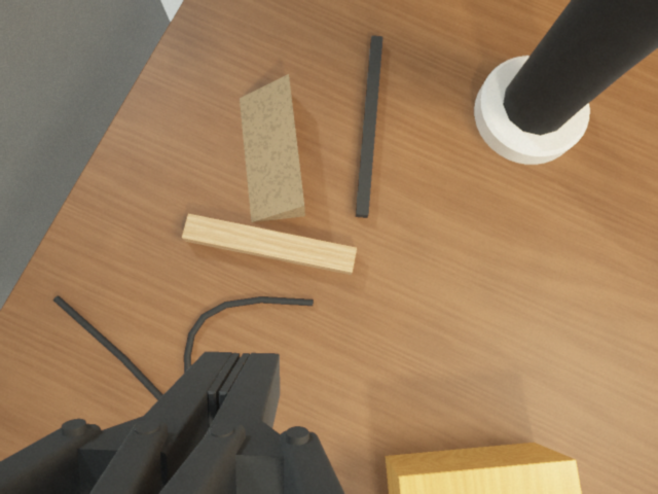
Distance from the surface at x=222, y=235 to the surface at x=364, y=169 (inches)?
~5 inches.

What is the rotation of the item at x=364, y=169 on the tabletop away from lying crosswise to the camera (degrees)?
~85°.

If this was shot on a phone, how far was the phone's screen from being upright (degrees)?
~78°.

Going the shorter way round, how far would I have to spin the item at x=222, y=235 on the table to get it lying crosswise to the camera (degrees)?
~11°.

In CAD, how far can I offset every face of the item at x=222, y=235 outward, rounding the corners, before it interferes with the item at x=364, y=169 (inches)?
~1 inch.

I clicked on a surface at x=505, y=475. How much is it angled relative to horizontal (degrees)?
~0°.

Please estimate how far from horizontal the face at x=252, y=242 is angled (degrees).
~0°.

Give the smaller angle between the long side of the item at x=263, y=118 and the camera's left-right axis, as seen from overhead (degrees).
~83°.

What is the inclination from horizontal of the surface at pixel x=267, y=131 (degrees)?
~35°.

